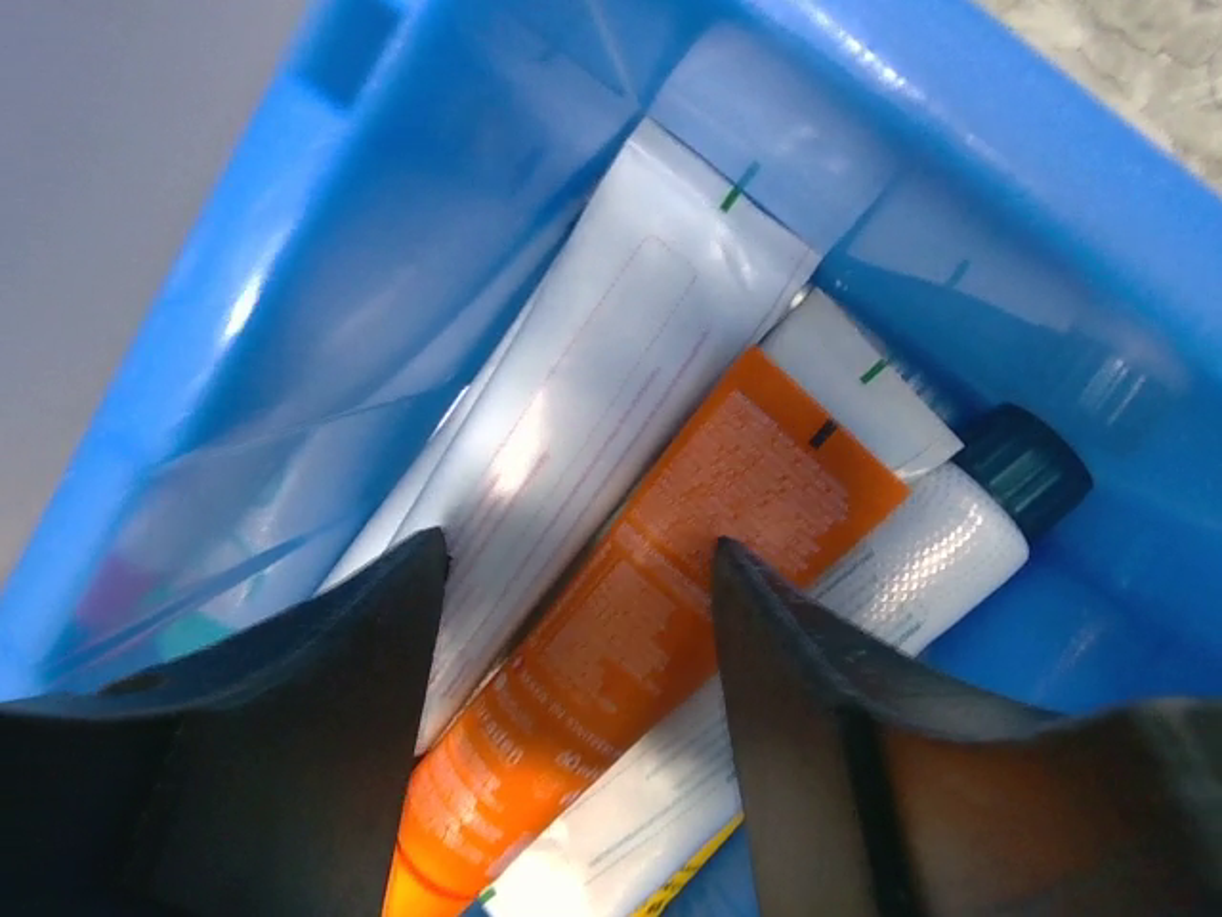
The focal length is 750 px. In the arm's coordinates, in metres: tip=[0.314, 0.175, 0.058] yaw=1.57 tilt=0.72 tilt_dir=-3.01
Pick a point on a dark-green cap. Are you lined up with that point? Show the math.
Dark-green cap: at (1016, 457)
Where the gripper would land if it went straight down: (584, 542)
Error right in the image ≈ 0.088 m
Error up in the image ≈ 0.018 m
Image right, in the arm's axes = (cos(yaw), sin(yaw)) = (cos(1.57), sin(1.57)) = (0.001, 1.000)
Image up, in the arm's axes = (-sin(yaw), cos(yaw)) = (-1.000, 0.001)
Move = error right × image right + error up × image up = 0.088 × (0.001, 1.000) + 0.018 × (-1.000, 0.001) = (-0.018, 0.088) m
New position = tip + move = (0.314, 0.175) + (-0.018, 0.088) = (0.296, 0.263) m
Distance to move = √((-0.018)² + 0.088²) = 0.090 m
Lined up (within 0.02 m)? 0.090 ≥ 0.02, so no
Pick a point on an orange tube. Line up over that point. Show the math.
Orange tube: at (760, 469)
Where the gripper would land if it went straight down: (584, 542)
Error right in the image ≈ 0.035 m
Error up in the image ≈ 0.017 m
Image right, in the arm's axes = (cos(yaw), sin(yaw)) = (cos(1.57), sin(1.57)) = (0.001, 1.000)
Image up, in the arm's axes = (-sin(yaw), cos(yaw)) = (-1.000, 0.001)
Move = error right × image right + error up × image up = 0.035 × (0.001, 1.000) + 0.017 × (-1.000, 0.001) = (-0.017, 0.035) m
New position = tip + move = (0.314, 0.175) + (-0.017, 0.035) = (0.297, 0.210) m
Distance to move = √((-0.017)² + 0.035²) = 0.039 m
Already lined up (within 0.02 m)? 0.039 ≥ 0.02, so no
